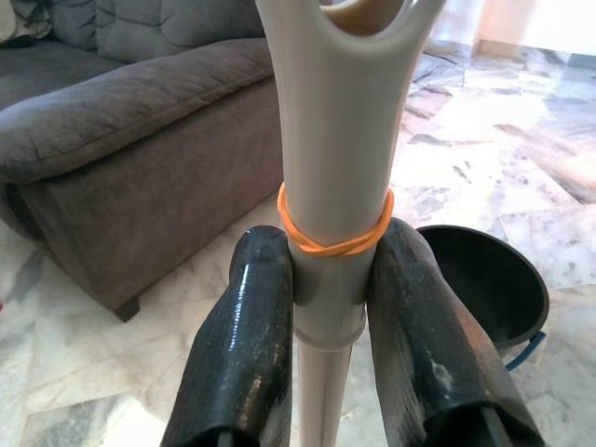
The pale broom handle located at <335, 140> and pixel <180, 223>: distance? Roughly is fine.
88 centimeters.
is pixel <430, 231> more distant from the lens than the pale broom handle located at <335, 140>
Yes.
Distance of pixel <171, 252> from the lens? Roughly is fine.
92 centimeters.
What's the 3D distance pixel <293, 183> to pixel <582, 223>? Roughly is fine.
145 centimeters.
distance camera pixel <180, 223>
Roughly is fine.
89 centimeters.
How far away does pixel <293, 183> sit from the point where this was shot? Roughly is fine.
7 centimeters.
